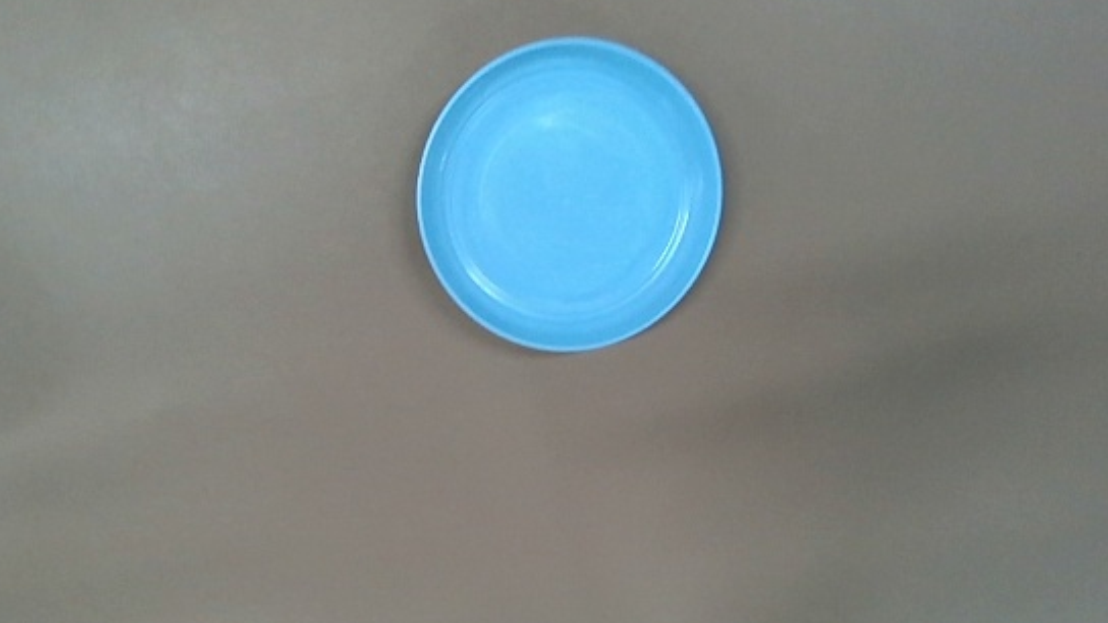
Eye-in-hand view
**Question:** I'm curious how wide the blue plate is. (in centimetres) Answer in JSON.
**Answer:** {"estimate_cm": 19.9}

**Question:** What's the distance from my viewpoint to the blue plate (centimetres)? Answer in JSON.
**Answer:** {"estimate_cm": 52.8}

